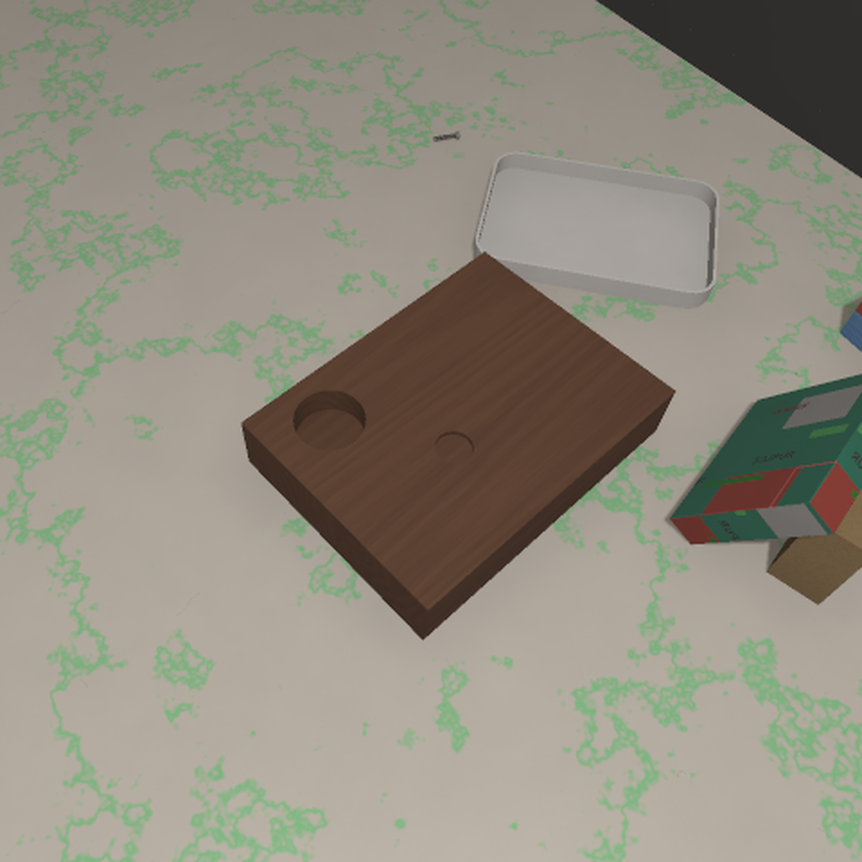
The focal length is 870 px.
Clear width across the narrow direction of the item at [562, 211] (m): 0.11
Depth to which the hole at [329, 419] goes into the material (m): 0.02
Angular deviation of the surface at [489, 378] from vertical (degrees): 90
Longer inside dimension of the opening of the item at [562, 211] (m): 0.16
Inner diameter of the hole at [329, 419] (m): 0.04
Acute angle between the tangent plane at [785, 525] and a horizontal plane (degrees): 90
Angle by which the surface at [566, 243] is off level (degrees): 0
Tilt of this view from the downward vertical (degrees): 34
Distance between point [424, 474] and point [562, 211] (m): 0.29
